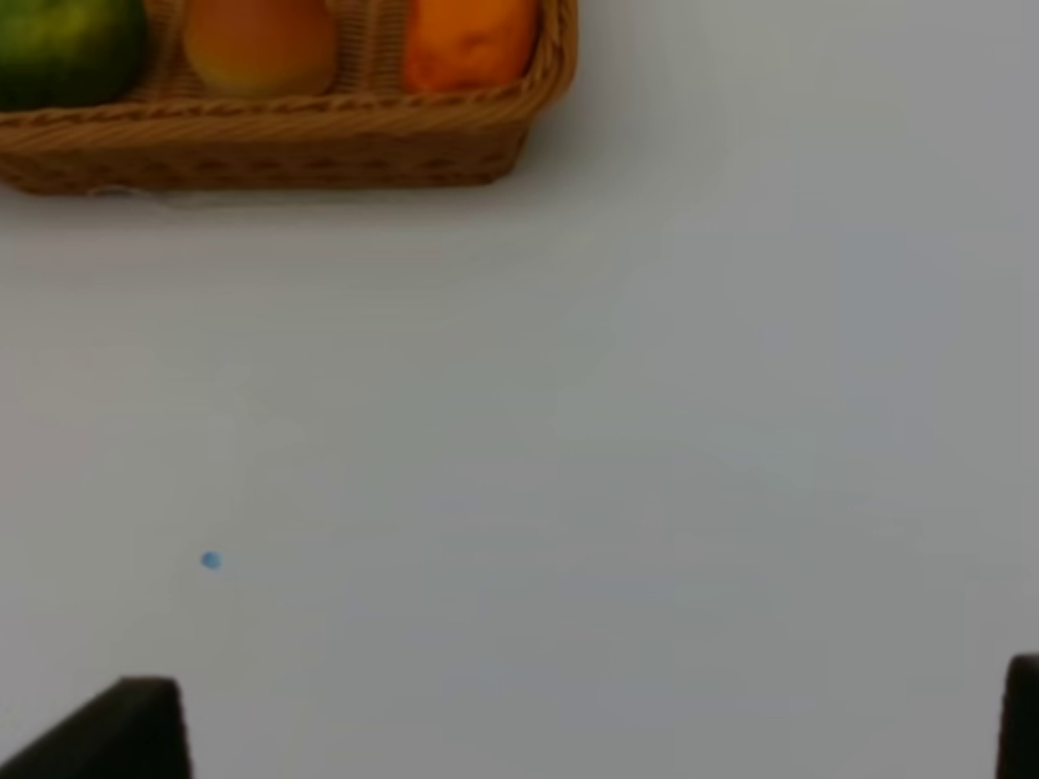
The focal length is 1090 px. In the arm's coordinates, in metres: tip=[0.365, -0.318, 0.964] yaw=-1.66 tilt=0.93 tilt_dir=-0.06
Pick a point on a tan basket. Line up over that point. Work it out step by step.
Tan basket: pixel (369, 135)
Going straight down, the gripper lands: below the picture
Gap right in the picture ≈ -0.082 m
Gap up in the picture ≈ 0.290 m
Picture right, in the arm's axes = (cos(yaw), sin(yaw)) = (cos(-1.66), sin(-1.66)) = (-0.089, -0.996)
Picture up, in the arm's axes = (-sin(yaw), cos(yaw)) = (0.996, -0.089)
Move = gap right × picture right + gap up × picture up = -0.082 × (-0.089, -0.996) + 0.290 × (0.996, -0.089) = (0.296, 0.056) m
Target = tip + move = (0.365, -0.318) + (0.296, 0.056) = (0.661, -0.262) m
Length of the move = √(0.296² + 0.056²) = 0.301 m
Lined up already (within 0.02 m)? 0.301 ≥ 0.02, so no
